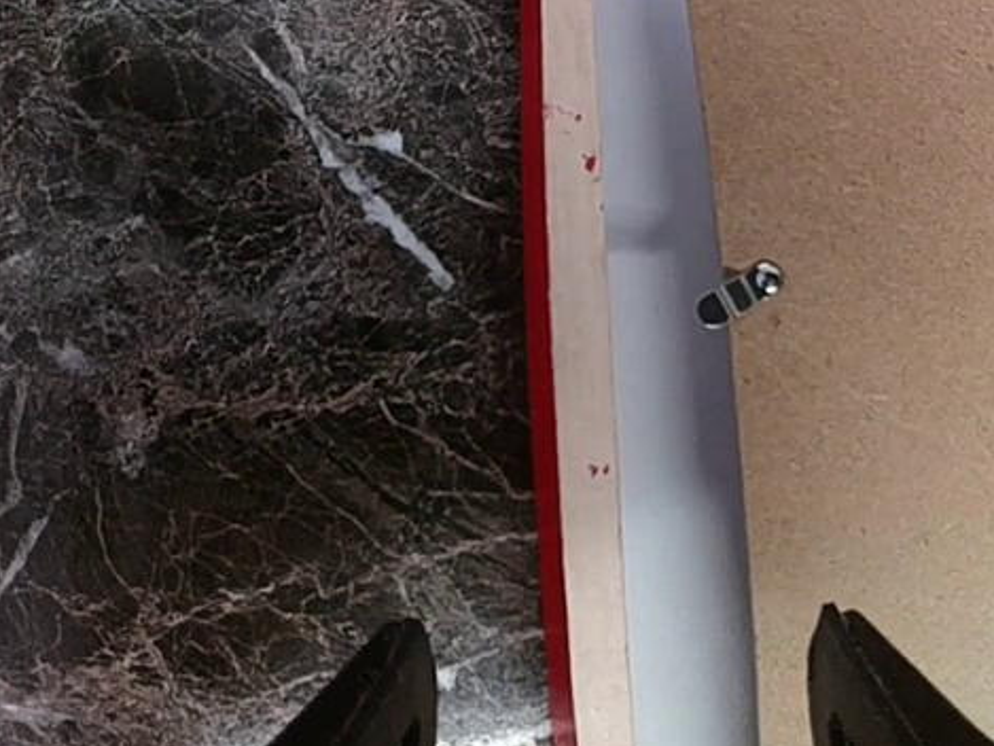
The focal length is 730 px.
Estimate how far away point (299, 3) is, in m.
0.18
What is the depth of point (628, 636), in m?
0.18
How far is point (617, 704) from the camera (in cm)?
17.0
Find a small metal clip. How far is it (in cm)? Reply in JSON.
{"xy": [759, 282], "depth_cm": 16.4}
